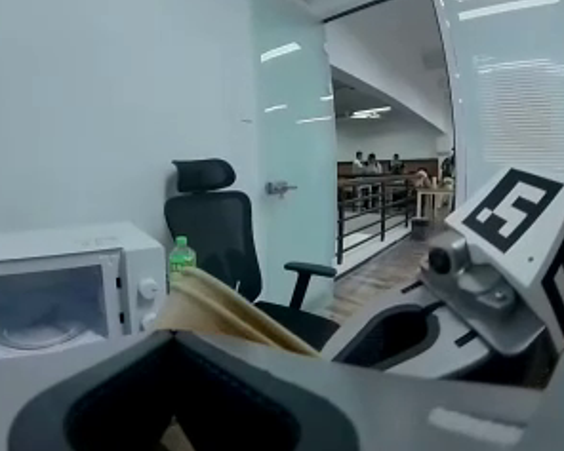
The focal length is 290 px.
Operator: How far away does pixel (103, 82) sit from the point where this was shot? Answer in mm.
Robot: Approximately 958 millimetres.
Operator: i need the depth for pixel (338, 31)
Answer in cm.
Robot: Roughly 274.6 centimetres from the viewpoint.
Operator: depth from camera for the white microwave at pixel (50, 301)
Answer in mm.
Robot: 589 millimetres or so.
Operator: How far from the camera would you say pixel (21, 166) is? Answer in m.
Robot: Close to 0.754 metres.
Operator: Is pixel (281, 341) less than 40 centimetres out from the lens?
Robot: Yes
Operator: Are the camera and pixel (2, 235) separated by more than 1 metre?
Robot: No
